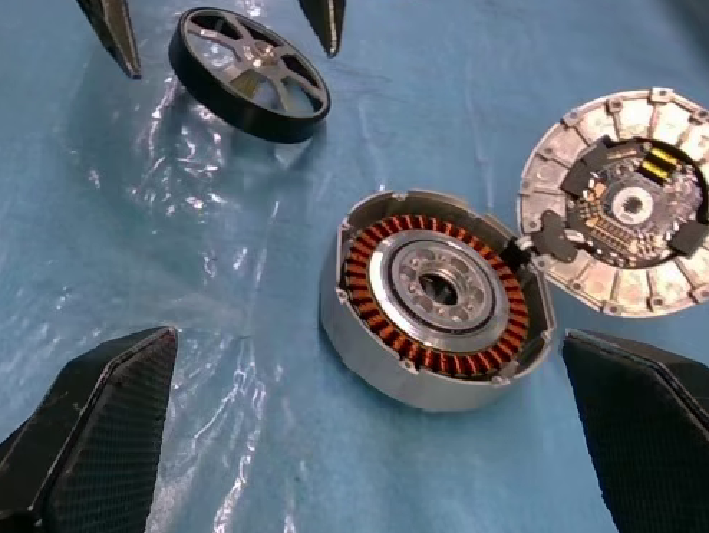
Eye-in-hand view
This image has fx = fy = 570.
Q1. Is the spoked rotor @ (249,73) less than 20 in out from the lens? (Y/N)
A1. Y

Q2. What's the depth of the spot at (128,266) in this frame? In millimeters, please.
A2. It's roughly 218 mm from the lens.

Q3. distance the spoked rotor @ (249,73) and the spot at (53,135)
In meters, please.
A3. 0.094 m or so.

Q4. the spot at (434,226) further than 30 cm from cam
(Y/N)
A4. N

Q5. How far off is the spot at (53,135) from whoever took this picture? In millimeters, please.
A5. 248 mm, roughly.

